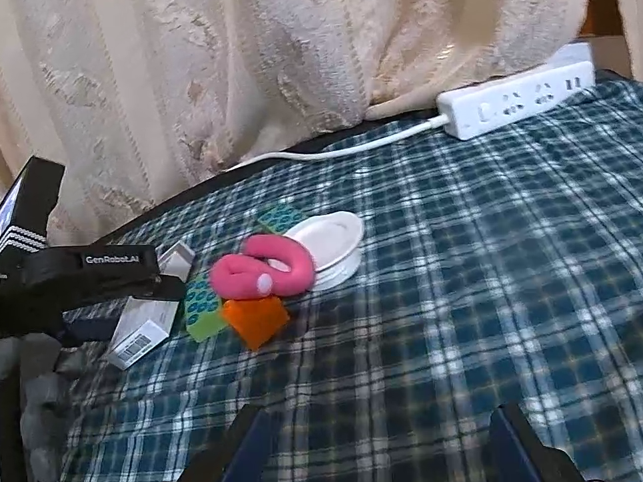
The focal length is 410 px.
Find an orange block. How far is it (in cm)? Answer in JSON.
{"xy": [254, 319], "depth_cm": 23.2}
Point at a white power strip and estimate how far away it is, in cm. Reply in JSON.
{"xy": [514, 100], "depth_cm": 35.1}
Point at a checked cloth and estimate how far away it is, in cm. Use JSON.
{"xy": [447, 367], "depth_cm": 19.0}
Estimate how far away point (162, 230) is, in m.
0.44
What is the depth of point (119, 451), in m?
0.21
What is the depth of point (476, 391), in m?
0.18
